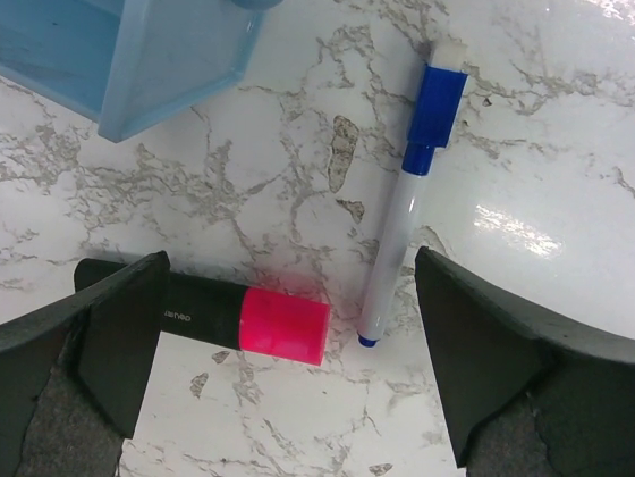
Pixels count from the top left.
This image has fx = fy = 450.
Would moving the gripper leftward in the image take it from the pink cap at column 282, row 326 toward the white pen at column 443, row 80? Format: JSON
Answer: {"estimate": "no"}
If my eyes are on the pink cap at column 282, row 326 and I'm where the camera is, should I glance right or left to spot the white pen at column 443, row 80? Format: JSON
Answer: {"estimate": "right"}
